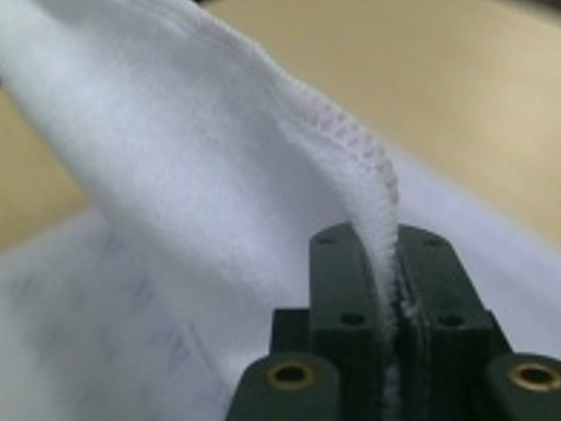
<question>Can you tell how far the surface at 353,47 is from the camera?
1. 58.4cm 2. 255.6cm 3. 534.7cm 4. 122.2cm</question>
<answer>1</answer>
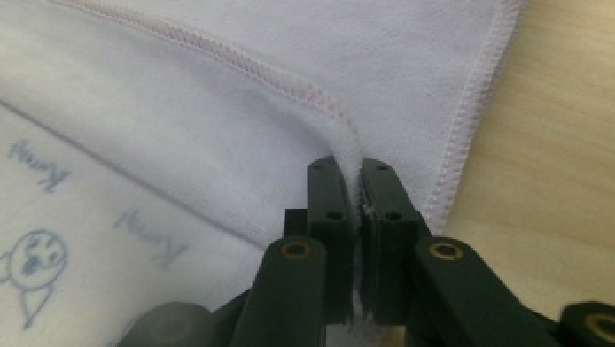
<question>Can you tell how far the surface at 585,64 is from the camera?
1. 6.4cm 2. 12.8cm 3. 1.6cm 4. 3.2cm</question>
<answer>2</answer>
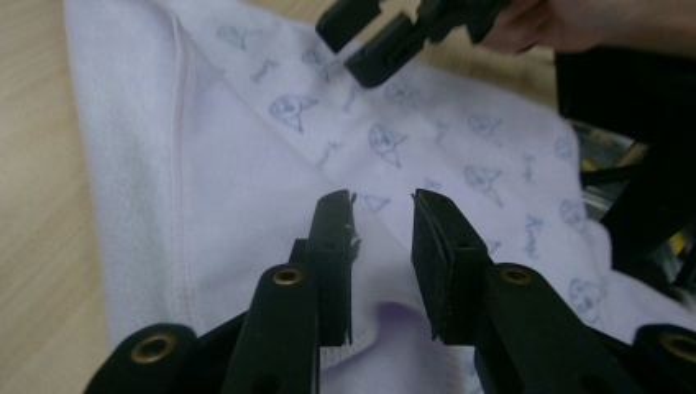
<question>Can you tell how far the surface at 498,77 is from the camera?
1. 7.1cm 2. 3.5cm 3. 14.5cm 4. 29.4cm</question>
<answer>4</answer>
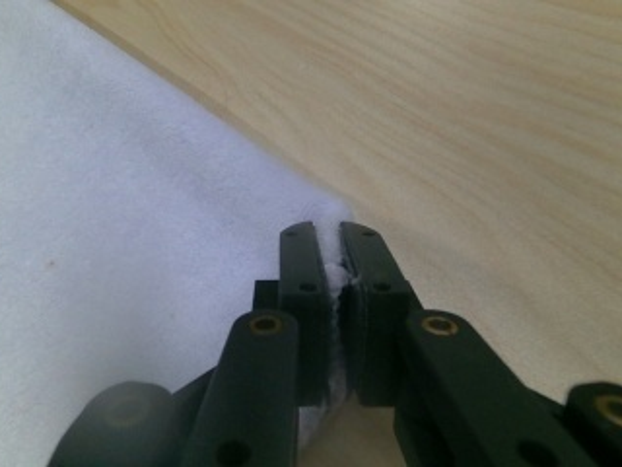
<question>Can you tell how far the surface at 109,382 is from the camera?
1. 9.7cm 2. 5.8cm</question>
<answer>1</answer>
